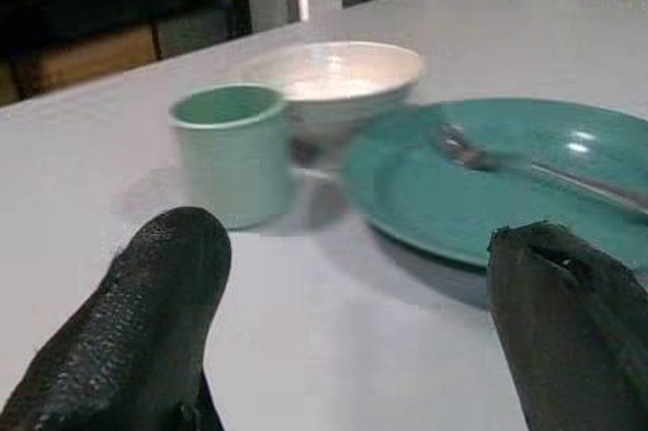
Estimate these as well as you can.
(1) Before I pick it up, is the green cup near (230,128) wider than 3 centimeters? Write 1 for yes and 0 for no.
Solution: 1
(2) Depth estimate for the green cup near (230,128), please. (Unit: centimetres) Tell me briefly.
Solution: Roughly 34.8 centimeters from the viewpoint.
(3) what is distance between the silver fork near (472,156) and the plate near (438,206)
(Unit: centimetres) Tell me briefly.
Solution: Roughly 6.4 centimeters in a straight line.
